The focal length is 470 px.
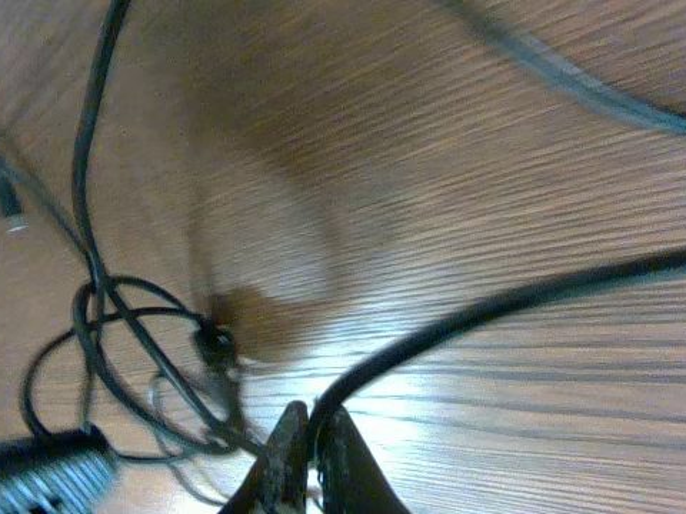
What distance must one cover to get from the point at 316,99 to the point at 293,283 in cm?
6.8

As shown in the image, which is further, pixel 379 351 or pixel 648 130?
pixel 379 351

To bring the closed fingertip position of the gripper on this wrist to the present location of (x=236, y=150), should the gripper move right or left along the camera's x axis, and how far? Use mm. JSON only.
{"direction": "left", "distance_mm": 33}

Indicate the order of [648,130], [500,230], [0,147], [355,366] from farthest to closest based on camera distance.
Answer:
[0,147], [355,366], [500,230], [648,130]

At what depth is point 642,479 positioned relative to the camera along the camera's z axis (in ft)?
0.434

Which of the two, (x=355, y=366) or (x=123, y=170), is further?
(x=123, y=170)

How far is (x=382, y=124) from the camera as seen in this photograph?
0.423 ft

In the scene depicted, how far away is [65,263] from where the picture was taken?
0.265 meters

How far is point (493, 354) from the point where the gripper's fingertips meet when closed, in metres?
0.068

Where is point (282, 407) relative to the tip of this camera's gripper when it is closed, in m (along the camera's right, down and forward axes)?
(-0.023, 0.033, 0.113)

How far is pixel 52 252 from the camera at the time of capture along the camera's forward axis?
0.880 feet

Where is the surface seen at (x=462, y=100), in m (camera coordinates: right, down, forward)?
(0.029, -0.039, 0.116)

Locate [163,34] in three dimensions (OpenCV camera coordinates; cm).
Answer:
(-6.2, -7.6, 15.6)

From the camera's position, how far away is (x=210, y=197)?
177mm

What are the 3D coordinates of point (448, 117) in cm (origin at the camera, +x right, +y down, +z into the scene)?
(2.7, -3.5, 11.9)

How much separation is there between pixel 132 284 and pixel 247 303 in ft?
0.261

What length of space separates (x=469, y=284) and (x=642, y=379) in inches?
1.91

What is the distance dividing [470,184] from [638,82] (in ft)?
0.136

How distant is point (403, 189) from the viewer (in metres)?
0.134

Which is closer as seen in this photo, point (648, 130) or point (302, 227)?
point (648, 130)

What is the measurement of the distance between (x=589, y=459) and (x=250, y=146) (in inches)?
5.63

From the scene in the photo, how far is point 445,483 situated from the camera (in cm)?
17.4

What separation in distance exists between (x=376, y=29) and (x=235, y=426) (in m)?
0.198

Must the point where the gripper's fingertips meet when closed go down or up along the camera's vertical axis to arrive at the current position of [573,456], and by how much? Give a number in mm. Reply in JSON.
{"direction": "down", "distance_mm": 25}

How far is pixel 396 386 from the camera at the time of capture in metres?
0.167

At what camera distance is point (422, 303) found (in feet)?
0.480

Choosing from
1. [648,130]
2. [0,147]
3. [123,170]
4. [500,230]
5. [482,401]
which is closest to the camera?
[648,130]
